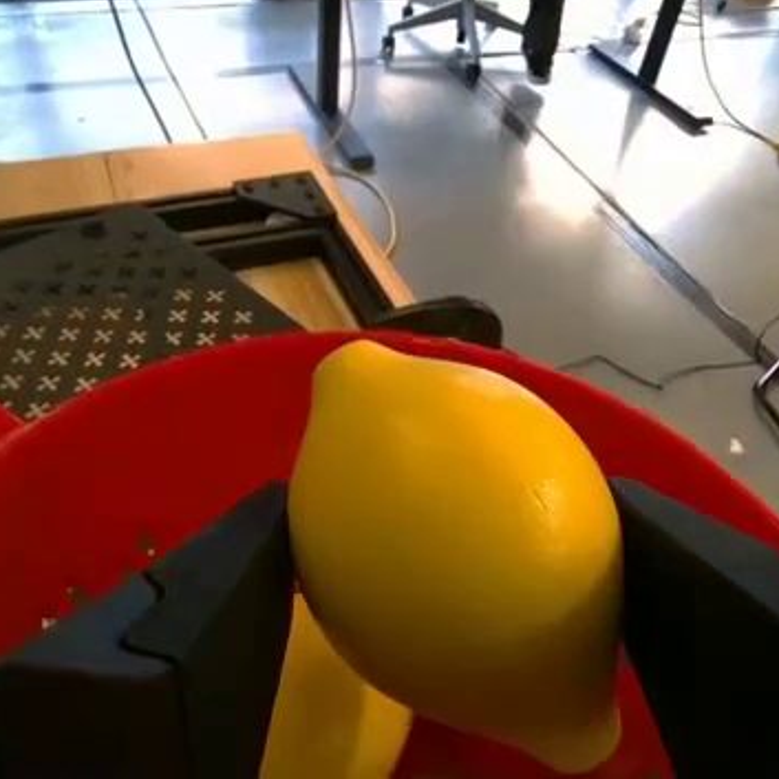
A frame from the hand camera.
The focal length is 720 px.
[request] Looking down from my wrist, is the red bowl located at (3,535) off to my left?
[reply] Yes
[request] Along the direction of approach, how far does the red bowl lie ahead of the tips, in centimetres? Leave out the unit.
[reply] 0.5
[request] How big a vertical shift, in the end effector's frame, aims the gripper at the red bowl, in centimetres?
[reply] down 0.9
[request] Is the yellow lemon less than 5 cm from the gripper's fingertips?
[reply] Yes
